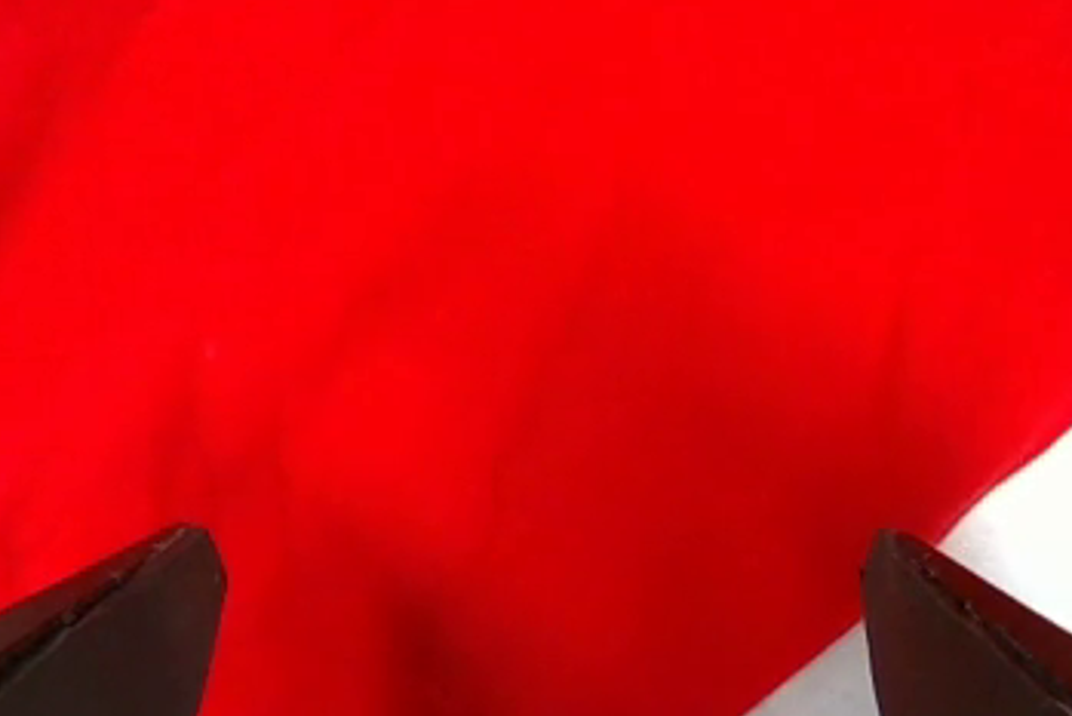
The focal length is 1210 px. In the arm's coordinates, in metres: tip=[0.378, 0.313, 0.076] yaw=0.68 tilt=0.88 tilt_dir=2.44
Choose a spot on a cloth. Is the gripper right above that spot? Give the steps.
Cloth: pixel (539, 152)
Spot straight below the gripper: (626, 514)
Offset right in the picture ≈ -0.013 m
Offset up in the picture ≈ 0.060 m
Picture right, in the arm's axes = (cos(yaw), sin(yaw)) = (cos(0.68), sin(0.68)) = (0.778, 0.629)
Picture up, in the arm's axes = (-sin(yaw), cos(yaw)) = (-0.629, 0.778)
Move = offset right × picture right + offset up × picture up = -0.013 × (0.778, 0.629) + 0.060 × (-0.629, 0.778) = (-0.048, 0.039) m
Target = tip + move = (0.378, 0.313) + (-0.048, 0.039) = (0.330, 0.352) m
Length of the move = √((-0.048)² + 0.039²) = 0.062 m
Lined up (within 0.02 m)? 0.062 ≥ 0.02, so no
